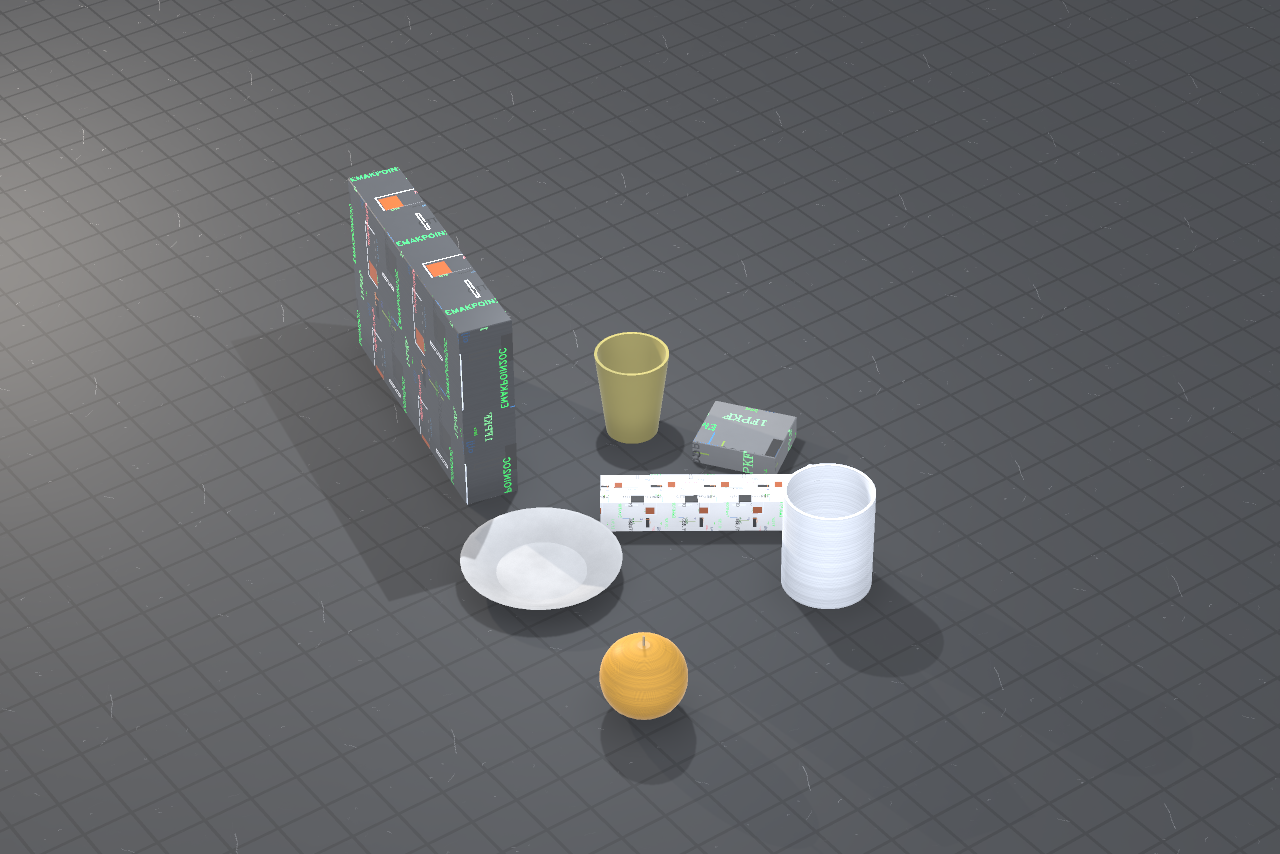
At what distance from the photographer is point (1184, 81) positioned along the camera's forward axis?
379.7 centimetres

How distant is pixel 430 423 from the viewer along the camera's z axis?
125.41 inches

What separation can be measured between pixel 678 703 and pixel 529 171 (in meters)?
0.959

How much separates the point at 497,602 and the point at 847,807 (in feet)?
1.351

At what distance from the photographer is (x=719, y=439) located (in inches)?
125.22

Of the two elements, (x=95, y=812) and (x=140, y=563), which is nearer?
(x=95, y=812)

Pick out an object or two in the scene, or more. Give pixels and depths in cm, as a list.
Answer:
- plate (541, 558): 306.5 cm
- box (434, 334): 309.1 cm

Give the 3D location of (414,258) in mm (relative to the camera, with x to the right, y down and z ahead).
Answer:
(-223, -167, 3119)

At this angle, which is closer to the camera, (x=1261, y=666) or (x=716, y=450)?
(x=1261, y=666)

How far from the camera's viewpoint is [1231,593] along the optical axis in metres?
3.024

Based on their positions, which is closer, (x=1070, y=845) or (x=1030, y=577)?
(x=1070, y=845)

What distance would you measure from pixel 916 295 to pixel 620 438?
0.416 meters

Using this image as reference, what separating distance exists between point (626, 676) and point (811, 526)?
9.68 inches

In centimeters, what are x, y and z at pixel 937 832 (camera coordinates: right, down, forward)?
(26.1, 35.6, 276.3)

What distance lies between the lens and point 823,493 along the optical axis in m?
3.031

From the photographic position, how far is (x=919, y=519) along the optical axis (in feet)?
10.228

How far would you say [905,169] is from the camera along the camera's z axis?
3.640 metres

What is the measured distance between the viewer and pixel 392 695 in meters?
2.911
